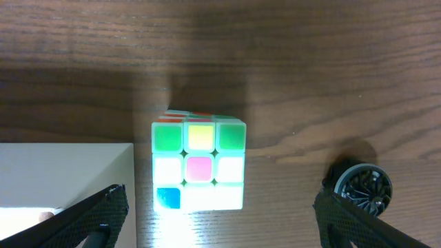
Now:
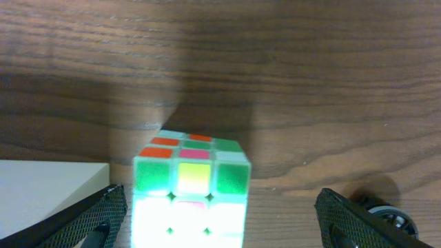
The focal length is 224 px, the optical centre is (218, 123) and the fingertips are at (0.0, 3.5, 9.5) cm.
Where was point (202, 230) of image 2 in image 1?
[210, 181]
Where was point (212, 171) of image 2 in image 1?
[215, 131]
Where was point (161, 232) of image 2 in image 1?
[177, 184]
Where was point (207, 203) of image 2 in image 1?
[212, 158]
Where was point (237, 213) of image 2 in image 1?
[237, 165]
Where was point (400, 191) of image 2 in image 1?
[377, 153]
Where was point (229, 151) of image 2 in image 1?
[227, 118]
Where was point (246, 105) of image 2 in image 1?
[239, 85]
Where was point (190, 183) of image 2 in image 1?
[198, 141]
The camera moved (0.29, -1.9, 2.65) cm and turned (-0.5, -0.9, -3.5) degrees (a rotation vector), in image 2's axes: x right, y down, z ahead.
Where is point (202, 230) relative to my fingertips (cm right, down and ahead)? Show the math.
Match in image 1: (210, 181)
Lens distortion: small
Corrected for the turn = (210, 181) rotated by (0.5, 0.9, 3.5) degrees = (210, 178)
Shift in y = 178 - 230 = -52 px
Pixels from centre = 178 - 123 = 55 px
Depth = (focal length · move down - pixels from centre · move ahead) / shift = (224 · (-1.9) - 55 · 2.65) / (-52) = (-425.6 - 145.75) / (-52) = -571.35 / (-52) = 11.0 cm
Right of the camera = (x - centre x) · depth / focal length = (202 - 218) · 11.0 / 224 = -0.8 cm
Down from the camera = (y - centre y) · depth / focal length = (230 - 123) · 11.0 / 224 = 5.3 cm
From the fingertips = (right, down, depth) - fingertips = (-0.8, 5.3, 11.0) - (0.0, 3.5, 9.5) = (-0.8, 1.8, 1.5) cm
Between the fingers? no
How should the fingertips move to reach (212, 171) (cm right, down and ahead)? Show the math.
Match in image 1: (215, 131)
Lens distortion: small
Corrected for the turn = (215, 131) rotated by (0.5, 0.9, 3.5) degrees = (218, 129)
Shift in y = 129 - 171 = -42 px
Pixels from centre = 129 - 123 = 6 px
Depth = (focal length · move down - pixels from centre · move ahead) / shift = (224 · (-1.9) - 6 · 2.65) / (-42) = (-425.6 - 15.9) / (-42) = -441.5 / (-42) = 10.5 cm
Right of the camera = (x - centre x) · depth / focal length = (212 - 218) · 10.5 / 224 = -0.3 cm
Down from the camera = (y - centre y) · depth / focal length = (171 - 123) · 10.5 / 224 = 2.2 cm
From the fingertips = (right, down, depth) - fingertips = (-0.3, 2.2, 10.5) - (0.0, 3.5, 9.5) = (-0.3, -1.3, 1.0) cm
Between the fingers? maybe
